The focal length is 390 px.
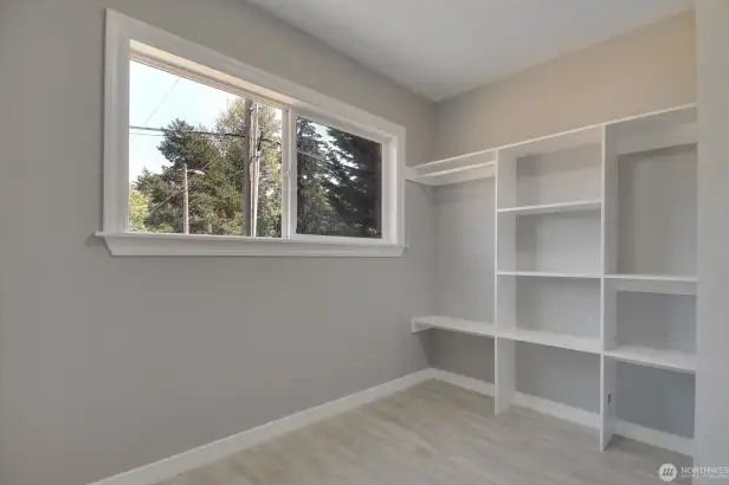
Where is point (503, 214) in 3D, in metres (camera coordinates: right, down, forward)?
(0.95, -0.19, 2.66)

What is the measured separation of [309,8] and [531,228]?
2002 millimetres

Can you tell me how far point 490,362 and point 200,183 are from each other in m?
2.39

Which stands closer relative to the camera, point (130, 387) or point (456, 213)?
point (130, 387)

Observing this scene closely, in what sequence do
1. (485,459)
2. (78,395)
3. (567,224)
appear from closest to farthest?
1. (78,395)
2. (485,459)
3. (567,224)

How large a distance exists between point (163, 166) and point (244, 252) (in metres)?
0.58

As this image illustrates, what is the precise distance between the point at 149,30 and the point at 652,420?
3315 mm

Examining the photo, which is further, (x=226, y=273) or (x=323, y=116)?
(x=323, y=116)

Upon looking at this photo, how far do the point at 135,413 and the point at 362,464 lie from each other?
1097 mm

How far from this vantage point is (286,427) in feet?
7.55

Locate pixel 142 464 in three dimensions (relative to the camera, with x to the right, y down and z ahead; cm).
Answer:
(-101, 101, 179)

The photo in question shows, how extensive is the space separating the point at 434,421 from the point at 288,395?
0.94 metres

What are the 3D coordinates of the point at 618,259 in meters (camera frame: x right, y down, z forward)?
(1.53, 0.10, 2.34)

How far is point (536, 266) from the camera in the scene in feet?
8.96

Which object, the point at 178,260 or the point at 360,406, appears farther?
the point at 360,406

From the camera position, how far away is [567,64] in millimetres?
2585

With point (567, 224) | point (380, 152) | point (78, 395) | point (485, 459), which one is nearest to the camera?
point (78, 395)

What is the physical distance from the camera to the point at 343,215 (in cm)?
280

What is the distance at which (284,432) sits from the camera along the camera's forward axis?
228cm

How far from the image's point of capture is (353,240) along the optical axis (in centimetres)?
274

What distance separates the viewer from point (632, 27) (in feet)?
7.44

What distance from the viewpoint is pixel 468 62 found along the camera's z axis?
2.67 m

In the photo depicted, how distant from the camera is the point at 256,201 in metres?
2.31
